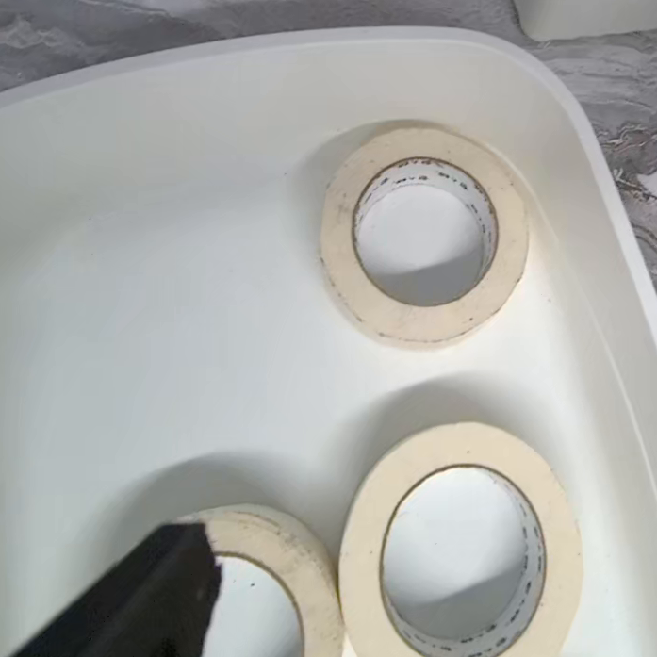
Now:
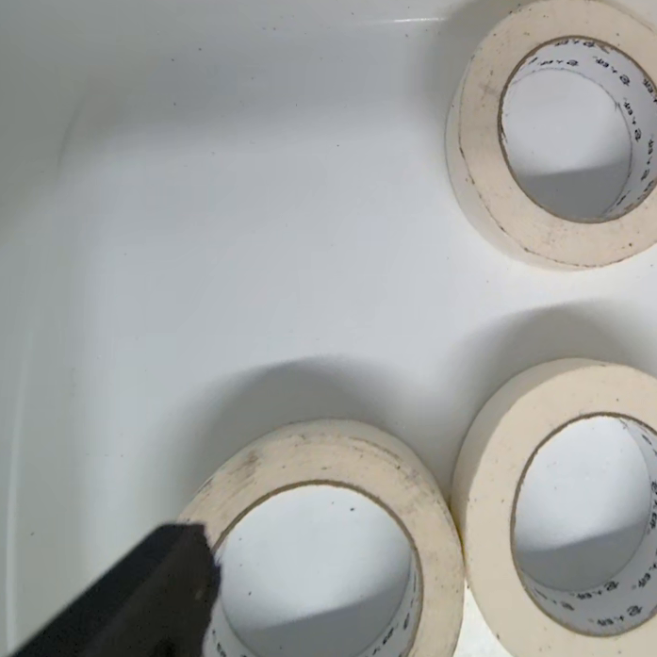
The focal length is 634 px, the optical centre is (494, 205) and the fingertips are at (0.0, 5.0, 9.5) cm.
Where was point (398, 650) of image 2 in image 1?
out of view
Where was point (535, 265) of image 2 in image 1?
[399, 348]
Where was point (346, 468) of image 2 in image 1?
[232, 539]
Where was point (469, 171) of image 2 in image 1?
[329, 276]
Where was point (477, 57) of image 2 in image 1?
[332, 185]
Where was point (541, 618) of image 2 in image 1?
[412, 655]
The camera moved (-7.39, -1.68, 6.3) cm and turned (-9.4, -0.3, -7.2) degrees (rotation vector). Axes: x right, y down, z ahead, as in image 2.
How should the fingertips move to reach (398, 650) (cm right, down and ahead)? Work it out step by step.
Match in image 1: out of view, so can't triangulate
Depth ~ 23.9 cm
Right of the camera ~ -3.6 cm
Down from the camera ~ 15.8 cm
Offset = (right, down, depth) - fingertips = (-3.6, 15.8, 23.9) - (0.0, 5.0, 9.5) = (-3.6, 10.8, 14.4) cm
Between the fingers? no
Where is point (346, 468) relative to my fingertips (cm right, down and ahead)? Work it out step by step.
Match in image 1: (232, 539)
Lens distortion: small
Without the rotation = (232, 539) rotated by (9.4, 0.3, 7.2) degrees = (222, 383)
Shift in x = 222 - 346 = -124 px
Pixels from centre = 222 - 494 = -272 px
Depth = (focal length * move right - pixels from centre * move ahead) / shift = (634 * (-7.39) - (-272) * 6.3) / (-124) = (-4685.26 - (-1713.6)) / (-124) = -2971.66 / (-124) = 24.0 cm
Right of the camera ~ -5.6 cm
Down from the camera ~ 9.3 cm
Offset = (right, down, depth) - fingertips = (-5.6, 9.3, 24.0) - (0.0, 5.0, 9.5) = (-5.6, 4.3, 14.5) cm
Between the fingers? no
